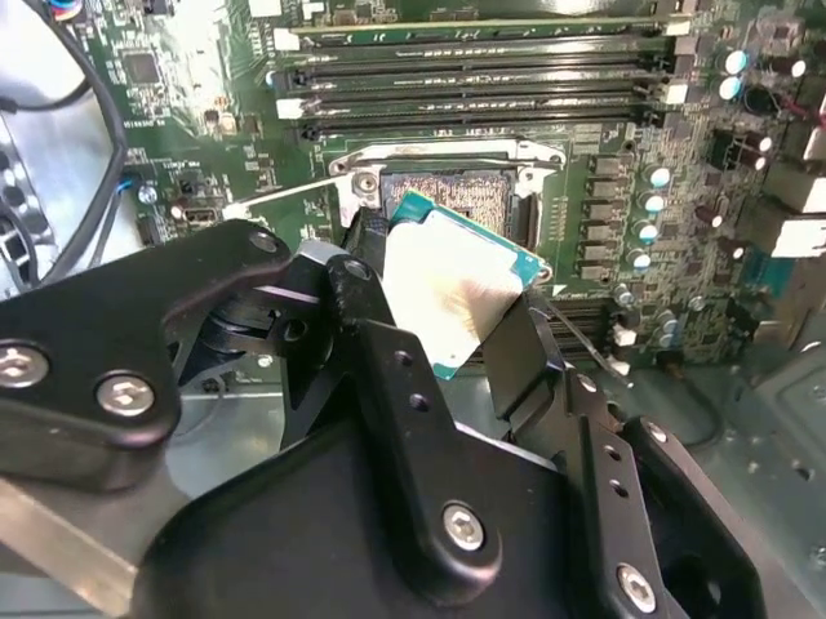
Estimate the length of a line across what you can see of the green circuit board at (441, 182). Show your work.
True size ≈ 27.6 cm
Edges: (143, 182), (762, 182)
Apparent size = 762 − 143 = 619 px
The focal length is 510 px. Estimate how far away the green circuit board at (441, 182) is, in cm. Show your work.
Distance from the camera = focal length × true size ÷ apparent size = 510 × 27.6 ÷ 619 = 22.7 cm
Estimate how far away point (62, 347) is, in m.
0.061
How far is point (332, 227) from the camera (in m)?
0.238
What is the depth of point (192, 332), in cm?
8.8
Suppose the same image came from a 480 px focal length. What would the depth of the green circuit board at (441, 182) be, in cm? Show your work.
Distance from the camera = focal length × true size ÷ apparent size = 480 × 27.6 ÷ 619 = 21.4 cm
